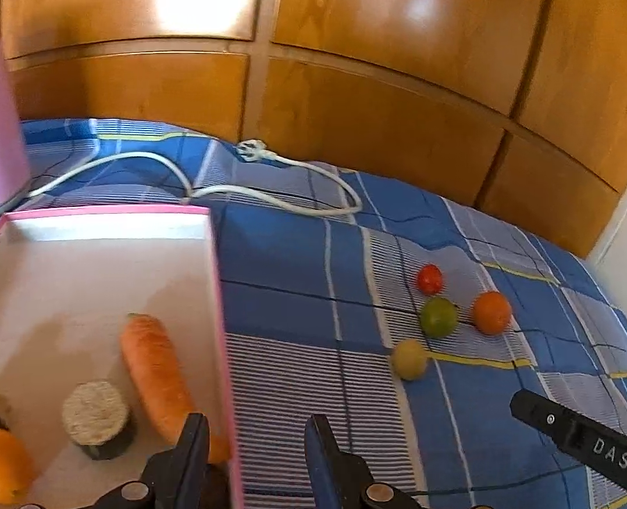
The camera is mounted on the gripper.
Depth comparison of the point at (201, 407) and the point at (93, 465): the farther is the point at (201, 407).
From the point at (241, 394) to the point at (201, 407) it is 2.6 centimeters.
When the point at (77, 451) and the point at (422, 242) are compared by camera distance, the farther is the point at (422, 242).
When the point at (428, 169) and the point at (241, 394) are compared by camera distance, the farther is the point at (428, 169).
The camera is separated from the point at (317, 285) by 29.2 centimeters.
